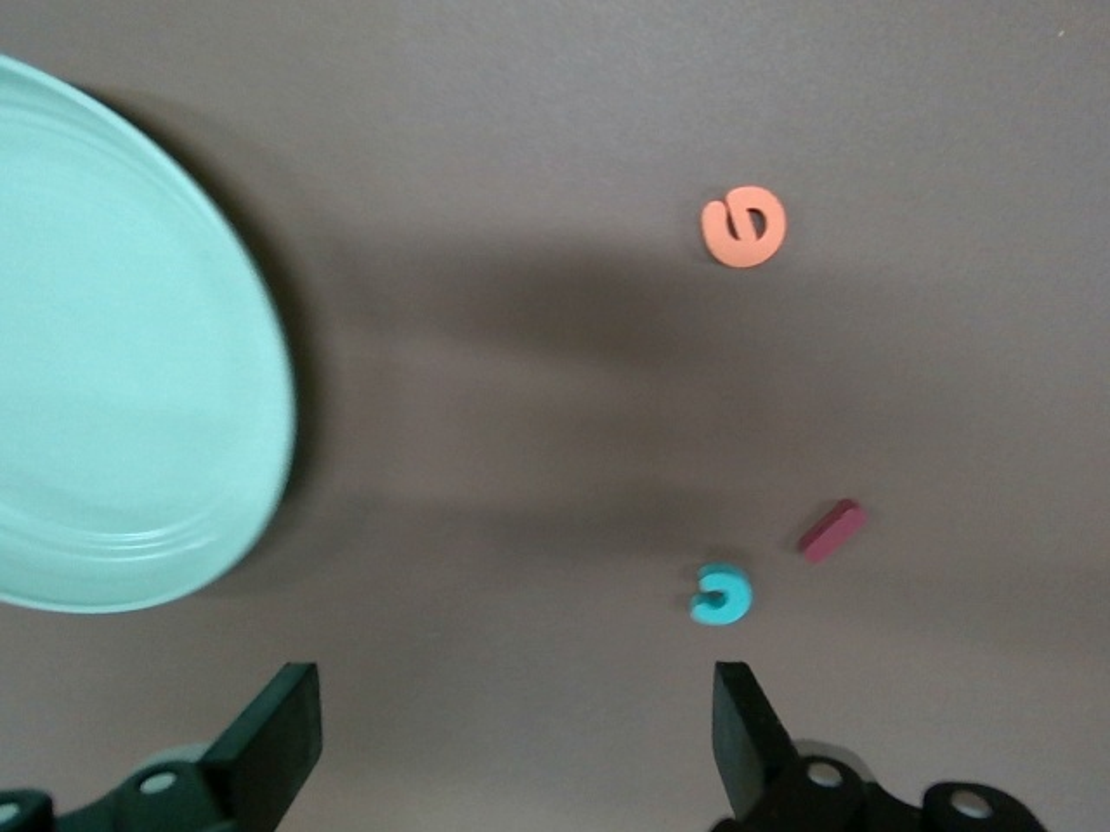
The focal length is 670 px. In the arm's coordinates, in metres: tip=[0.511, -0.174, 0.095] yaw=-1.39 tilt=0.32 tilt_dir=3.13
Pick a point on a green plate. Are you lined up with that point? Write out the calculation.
Green plate: pixel (148, 420)
Spot straight below the gripper: (549, 479)
Offset right in the image ≈ -0.152 m
Offset up in the image ≈ 0.026 m
Image right, in the arm's axes = (cos(yaw), sin(yaw)) = (cos(-1.39), sin(-1.39)) = (0.180, -0.984)
Image up, in the arm's axes = (-sin(yaw), cos(yaw)) = (0.984, 0.180)
Move = offset right × image right + offset up × image up = -0.152 × (0.180, -0.984) + 0.026 × (0.984, 0.180) = (-0.002, 0.154) m
Target = tip + move = (0.511, -0.174) + (-0.002, 0.154) = (0.509, -0.020) m
Length of the move = √((-0.002)² + 0.154²) = 0.154 m
Lined up (within 0.02 m)? 0.154 ≥ 0.02, so no
